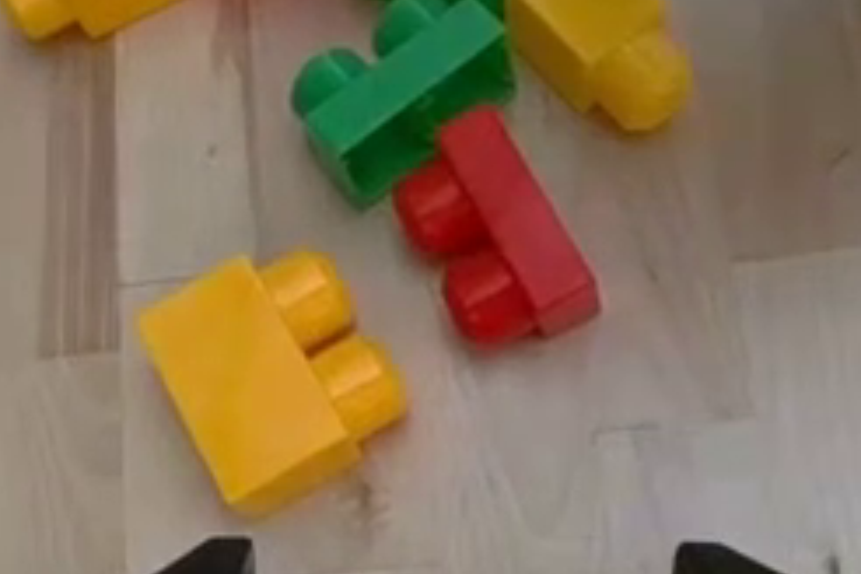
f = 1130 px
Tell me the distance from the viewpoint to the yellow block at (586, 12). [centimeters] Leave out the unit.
32.9
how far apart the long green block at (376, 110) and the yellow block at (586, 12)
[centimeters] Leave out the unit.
6.8
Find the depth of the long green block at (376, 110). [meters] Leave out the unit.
0.328
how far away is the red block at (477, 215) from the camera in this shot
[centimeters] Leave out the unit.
32.2
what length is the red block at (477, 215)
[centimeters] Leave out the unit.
6.0
